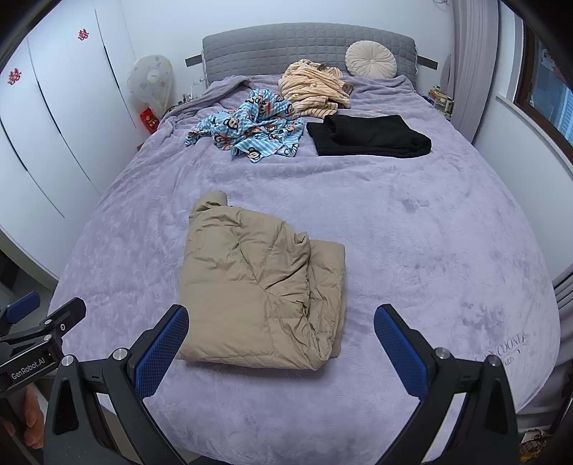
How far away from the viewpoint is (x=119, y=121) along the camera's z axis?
1.359m

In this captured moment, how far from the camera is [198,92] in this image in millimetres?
1441

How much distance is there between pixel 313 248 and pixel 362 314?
16.7 cm

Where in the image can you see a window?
(548,89)

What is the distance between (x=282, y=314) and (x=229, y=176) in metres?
0.508

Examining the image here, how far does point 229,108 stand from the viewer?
107.3 cm

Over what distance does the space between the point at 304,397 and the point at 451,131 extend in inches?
51.58

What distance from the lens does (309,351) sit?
28.3cm

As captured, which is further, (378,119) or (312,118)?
(312,118)

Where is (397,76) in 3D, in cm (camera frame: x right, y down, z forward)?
(83.2, -120.6, 106.5)

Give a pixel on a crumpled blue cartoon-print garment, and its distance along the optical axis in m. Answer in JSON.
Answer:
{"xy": [250, 125], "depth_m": 0.749}

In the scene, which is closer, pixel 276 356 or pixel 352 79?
pixel 276 356

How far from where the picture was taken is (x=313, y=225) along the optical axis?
0.542 meters

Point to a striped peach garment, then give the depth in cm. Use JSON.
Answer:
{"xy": [315, 89], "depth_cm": 87.6}

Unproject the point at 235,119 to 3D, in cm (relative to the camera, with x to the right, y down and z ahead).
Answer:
(-17.1, -47.8, 73.0)

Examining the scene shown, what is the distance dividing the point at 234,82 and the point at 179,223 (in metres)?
1.059

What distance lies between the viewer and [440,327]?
13.87 inches

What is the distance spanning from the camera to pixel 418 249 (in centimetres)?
46.9

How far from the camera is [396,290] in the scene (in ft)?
1.394

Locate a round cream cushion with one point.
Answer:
(371, 58)

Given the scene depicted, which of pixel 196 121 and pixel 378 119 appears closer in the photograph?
pixel 378 119

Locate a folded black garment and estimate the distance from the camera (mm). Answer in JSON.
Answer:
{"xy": [369, 135], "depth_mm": 728}
